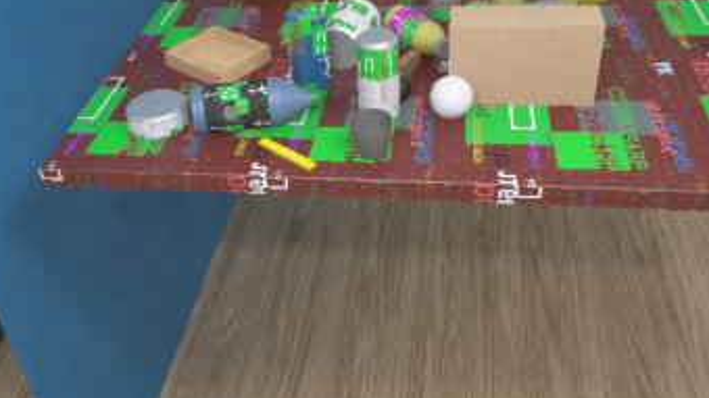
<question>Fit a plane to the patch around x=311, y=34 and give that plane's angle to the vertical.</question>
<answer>1°</answer>
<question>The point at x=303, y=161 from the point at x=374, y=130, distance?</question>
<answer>0.102 m</answer>
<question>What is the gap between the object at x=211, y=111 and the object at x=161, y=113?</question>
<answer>0.014 m</answer>
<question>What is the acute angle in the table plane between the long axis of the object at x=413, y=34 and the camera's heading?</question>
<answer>31°</answer>
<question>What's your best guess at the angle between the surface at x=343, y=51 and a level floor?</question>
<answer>90°</answer>
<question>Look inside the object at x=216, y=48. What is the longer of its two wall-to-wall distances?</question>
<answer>0.121 m</answer>
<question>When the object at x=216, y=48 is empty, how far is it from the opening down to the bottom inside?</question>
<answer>0.021 m</answer>
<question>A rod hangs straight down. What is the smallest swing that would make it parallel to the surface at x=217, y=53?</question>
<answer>89°</answer>
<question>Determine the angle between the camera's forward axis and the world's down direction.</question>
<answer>52°</answer>
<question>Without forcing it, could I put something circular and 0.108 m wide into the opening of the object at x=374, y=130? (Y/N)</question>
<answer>N</answer>
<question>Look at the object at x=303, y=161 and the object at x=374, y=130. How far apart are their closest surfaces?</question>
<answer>0.055 m</answer>
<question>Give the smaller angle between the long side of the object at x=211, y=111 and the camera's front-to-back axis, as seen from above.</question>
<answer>85°</answer>
